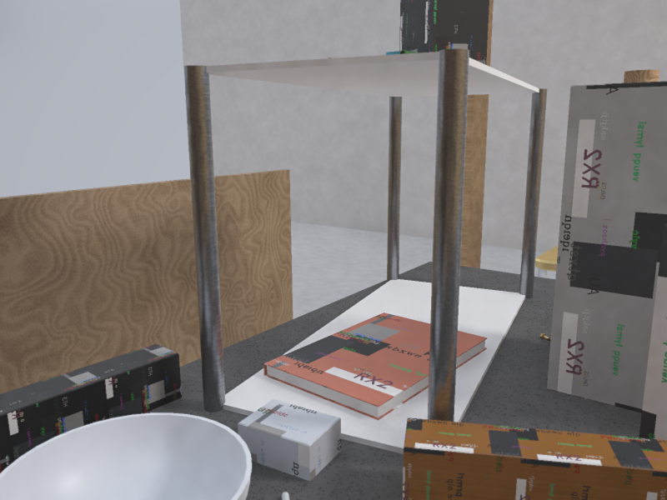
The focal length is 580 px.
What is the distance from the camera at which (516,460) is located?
367 mm

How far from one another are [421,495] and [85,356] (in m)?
0.70

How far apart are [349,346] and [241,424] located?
8.05 inches

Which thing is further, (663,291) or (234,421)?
(234,421)

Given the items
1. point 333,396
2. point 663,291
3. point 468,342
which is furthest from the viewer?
point 468,342

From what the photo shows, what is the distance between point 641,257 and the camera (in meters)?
0.49

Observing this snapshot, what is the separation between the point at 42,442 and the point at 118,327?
52.6 cm

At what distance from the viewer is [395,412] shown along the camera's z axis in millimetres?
504

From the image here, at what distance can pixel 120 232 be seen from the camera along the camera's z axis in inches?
36.93

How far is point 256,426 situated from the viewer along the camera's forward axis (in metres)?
0.44

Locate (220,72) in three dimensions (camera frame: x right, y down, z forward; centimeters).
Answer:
(-9.0, -14.2, 45.8)

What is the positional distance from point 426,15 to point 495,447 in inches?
14.44

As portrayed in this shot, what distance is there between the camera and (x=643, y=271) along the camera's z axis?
0.49 m

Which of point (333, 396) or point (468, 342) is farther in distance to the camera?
point (468, 342)

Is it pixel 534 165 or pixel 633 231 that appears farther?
pixel 534 165

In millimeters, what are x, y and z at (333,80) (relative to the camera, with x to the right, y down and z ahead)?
(0, -162, 550)

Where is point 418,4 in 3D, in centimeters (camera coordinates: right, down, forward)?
(7.8, -22.7, 53.3)

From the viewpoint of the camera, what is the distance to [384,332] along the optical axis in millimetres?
661

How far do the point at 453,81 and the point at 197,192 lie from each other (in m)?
0.23

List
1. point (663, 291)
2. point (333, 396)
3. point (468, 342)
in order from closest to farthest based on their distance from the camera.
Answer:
point (663, 291) → point (333, 396) → point (468, 342)

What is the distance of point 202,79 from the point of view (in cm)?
45.8

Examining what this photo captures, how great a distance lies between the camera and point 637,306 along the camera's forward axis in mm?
498

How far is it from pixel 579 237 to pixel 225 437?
1.145 feet
